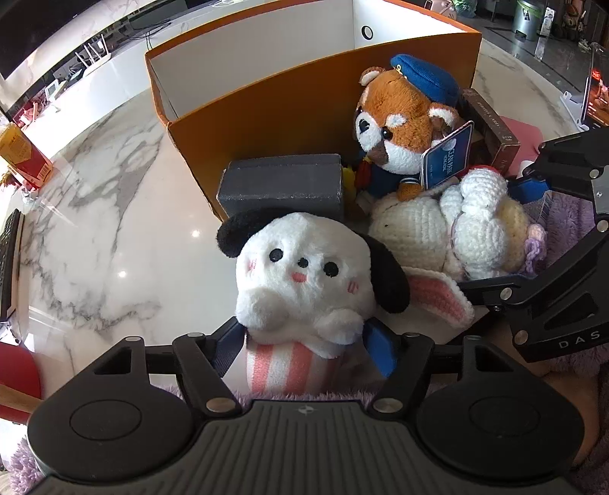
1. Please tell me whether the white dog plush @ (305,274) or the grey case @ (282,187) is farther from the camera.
The grey case.
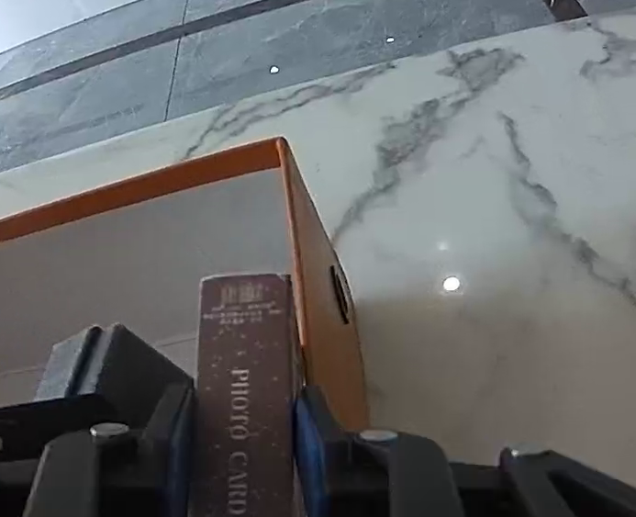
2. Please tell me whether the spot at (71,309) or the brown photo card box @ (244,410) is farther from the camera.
The spot at (71,309).
